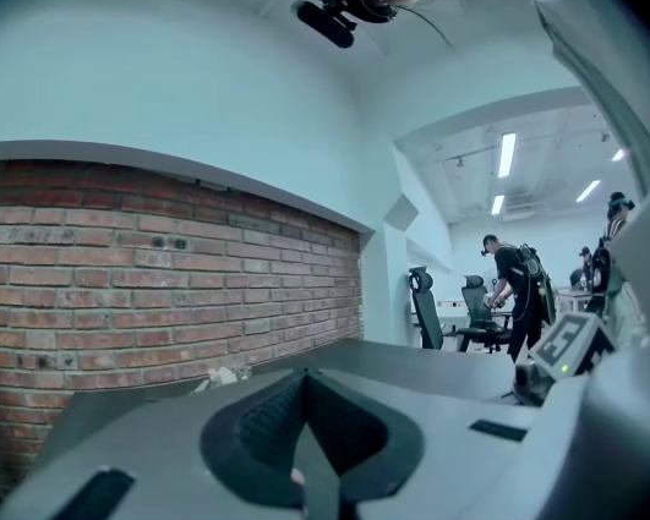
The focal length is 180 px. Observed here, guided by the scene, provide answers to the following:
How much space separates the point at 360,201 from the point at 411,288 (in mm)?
738

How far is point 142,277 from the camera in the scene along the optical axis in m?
0.385

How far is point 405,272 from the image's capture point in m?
1.339

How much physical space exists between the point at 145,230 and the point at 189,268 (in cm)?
18.2

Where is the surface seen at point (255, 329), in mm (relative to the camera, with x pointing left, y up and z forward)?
(261, -261, 629)

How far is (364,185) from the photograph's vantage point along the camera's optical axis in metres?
1.200

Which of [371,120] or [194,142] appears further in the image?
[371,120]

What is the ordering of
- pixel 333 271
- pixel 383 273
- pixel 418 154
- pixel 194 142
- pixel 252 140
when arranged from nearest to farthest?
1. pixel 194 142
2. pixel 252 140
3. pixel 333 271
4. pixel 383 273
5. pixel 418 154

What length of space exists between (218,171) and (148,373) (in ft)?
2.159

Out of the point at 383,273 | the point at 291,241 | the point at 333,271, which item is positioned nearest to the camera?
the point at 291,241

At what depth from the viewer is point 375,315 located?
1153mm

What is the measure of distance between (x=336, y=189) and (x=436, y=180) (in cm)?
329.8

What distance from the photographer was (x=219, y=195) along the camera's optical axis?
60.6 centimetres

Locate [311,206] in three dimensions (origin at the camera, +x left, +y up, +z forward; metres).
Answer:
(0.059, 0.245, 0.825)

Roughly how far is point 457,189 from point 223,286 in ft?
14.997

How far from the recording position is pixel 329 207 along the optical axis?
2.865 feet

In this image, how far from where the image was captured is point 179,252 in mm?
478

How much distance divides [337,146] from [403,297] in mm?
1078

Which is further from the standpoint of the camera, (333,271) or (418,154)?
(418,154)

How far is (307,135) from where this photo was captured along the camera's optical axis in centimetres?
84.5

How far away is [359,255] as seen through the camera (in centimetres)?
126.0

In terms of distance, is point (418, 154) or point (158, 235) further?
point (418, 154)

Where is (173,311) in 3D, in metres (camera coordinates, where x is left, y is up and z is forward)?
(0.454, -0.147, 0.434)
